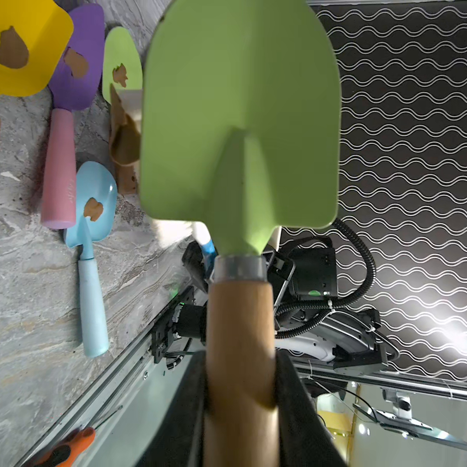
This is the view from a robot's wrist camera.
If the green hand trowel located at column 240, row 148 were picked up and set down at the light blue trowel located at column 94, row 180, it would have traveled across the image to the left.
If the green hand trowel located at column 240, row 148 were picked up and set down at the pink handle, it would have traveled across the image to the left.
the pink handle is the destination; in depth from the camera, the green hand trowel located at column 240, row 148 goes farther
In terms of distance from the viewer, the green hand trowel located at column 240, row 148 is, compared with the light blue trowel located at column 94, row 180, closer.
